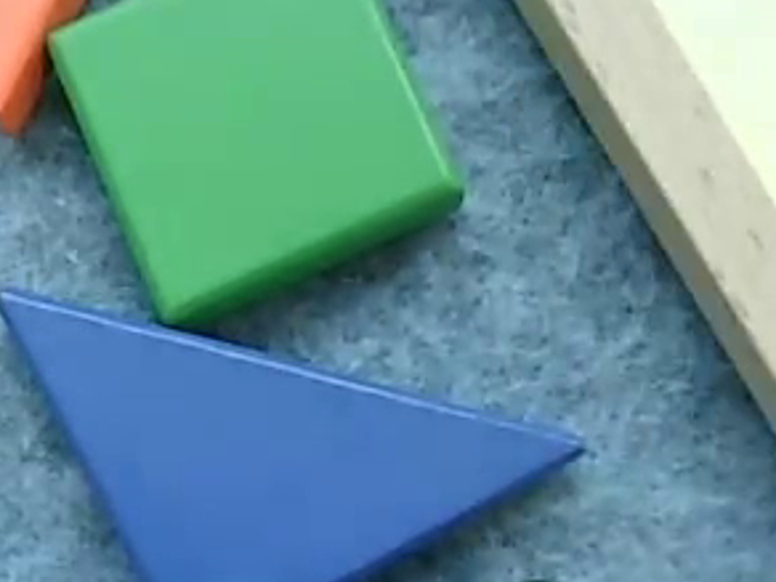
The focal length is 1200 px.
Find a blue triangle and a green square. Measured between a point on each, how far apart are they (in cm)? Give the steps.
Blue triangle: at (269, 477), depth ≈ 12.4 cm
Green square: at (256, 115), depth ≈ 12.7 cm
Difference across the image ≈ 3.8 cm
Depth difference = 12.7 - 12.4 = 0.3 cm
Distance = √(difference across the image² + depth difference²) = √(3.8² + 0.3²) = 3.8 cm
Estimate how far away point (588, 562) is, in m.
0.129
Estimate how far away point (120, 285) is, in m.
0.136
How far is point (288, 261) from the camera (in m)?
0.125
